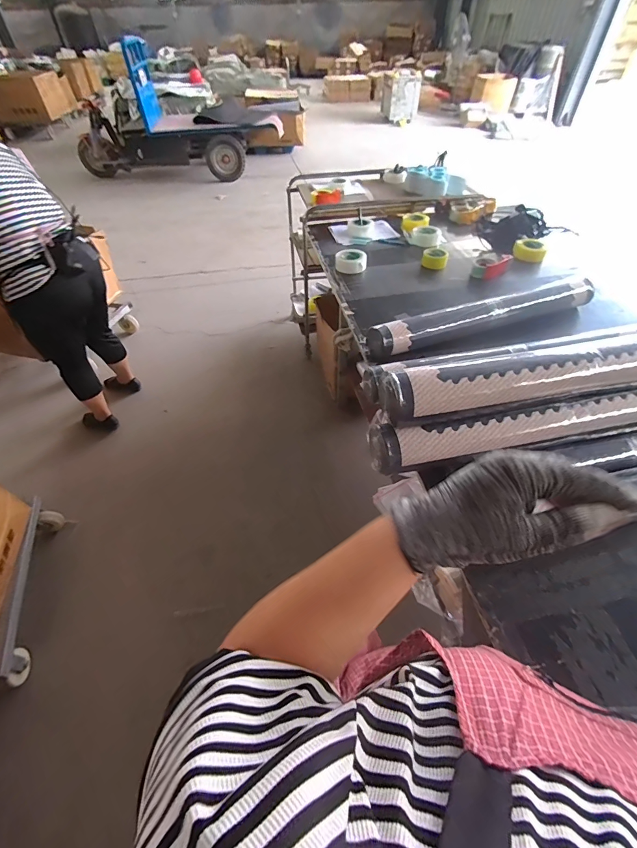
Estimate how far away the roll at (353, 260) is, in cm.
154.0
